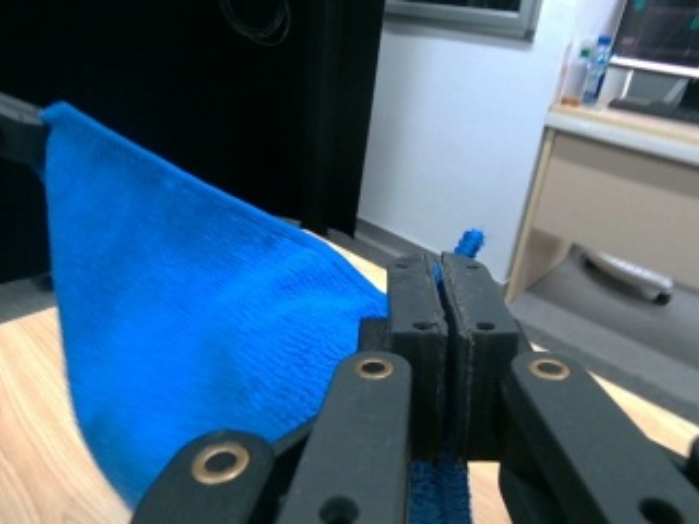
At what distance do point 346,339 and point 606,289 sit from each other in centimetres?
201.9

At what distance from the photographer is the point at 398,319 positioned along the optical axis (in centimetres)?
8.1

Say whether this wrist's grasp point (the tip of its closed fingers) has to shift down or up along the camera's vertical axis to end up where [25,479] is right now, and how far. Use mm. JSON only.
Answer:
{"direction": "down", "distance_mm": 163}

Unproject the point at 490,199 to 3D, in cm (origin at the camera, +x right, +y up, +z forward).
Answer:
(50.6, 22.3, 165.9)

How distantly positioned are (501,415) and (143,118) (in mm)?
1505

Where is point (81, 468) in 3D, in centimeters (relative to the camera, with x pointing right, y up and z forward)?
(-21.4, -16.7, 40.2)

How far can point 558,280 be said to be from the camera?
189.5cm

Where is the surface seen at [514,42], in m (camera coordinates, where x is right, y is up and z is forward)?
(0.515, 0.685, 1.431)

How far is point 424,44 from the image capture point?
65.24 inches

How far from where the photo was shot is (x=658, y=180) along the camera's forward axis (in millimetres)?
1272

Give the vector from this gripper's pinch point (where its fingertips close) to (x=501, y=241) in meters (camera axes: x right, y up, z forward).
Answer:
(0.533, 0.082, 1.567)

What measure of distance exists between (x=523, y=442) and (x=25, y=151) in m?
0.273

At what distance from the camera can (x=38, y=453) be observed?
0.413 m

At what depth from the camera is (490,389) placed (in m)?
0.076

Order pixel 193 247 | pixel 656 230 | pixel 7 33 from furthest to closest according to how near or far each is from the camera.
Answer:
pixel 656 230
pixel 7 33
pixel 193 247

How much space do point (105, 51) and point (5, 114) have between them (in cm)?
119.4

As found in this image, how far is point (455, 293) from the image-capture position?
9.1cm

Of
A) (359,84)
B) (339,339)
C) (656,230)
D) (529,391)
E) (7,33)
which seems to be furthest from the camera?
(359,84)

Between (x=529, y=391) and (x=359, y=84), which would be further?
(x=359, y=84)

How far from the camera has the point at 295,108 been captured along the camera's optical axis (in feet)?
5.624

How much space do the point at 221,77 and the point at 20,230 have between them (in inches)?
28.47

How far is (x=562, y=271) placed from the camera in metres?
1.959

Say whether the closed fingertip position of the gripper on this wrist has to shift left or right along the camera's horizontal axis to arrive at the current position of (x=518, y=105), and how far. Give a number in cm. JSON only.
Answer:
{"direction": "right", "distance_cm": 52.7}

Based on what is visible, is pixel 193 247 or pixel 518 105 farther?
pixel 518 105

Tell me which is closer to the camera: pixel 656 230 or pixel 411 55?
pixel 656 230

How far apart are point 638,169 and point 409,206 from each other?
34.12 inches

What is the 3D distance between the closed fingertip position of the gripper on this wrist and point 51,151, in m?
0.215
